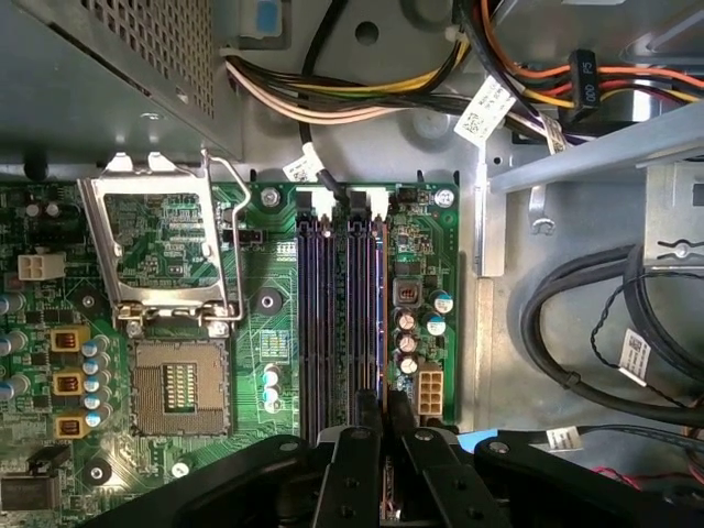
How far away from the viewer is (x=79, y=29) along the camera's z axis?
7.0cm

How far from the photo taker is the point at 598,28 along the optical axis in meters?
0.142

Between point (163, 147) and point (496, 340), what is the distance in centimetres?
16.0

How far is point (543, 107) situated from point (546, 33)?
0.079 feet

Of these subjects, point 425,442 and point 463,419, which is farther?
point 463,419

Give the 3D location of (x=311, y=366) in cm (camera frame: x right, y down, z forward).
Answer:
(-1.7, 4.0, 18.0)

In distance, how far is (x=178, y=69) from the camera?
0.115m

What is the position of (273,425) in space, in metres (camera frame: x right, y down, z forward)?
(-0.034, 0.067, 0.187)

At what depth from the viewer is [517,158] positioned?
0.184 metres

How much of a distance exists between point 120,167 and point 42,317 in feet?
0.259

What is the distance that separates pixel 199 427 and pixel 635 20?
8.62 inches

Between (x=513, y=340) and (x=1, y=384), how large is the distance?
219 millimetres

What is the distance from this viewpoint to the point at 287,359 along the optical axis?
0.185 meters

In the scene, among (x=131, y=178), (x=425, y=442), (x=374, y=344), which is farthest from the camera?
(x=374, y=344)

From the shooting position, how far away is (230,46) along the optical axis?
165 mm

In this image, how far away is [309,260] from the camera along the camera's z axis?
176 mm

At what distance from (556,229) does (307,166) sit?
11.6 cm

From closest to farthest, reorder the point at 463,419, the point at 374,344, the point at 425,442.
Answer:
the point at 425,442 < the point at 374,344 < the point at 463,419

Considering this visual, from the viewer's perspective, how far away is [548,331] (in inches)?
7.98

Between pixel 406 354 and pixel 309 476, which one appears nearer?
pixel 309 476

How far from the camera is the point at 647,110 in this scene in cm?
18.2

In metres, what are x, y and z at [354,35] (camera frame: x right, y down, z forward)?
(0.001, -0.099, 0.184)
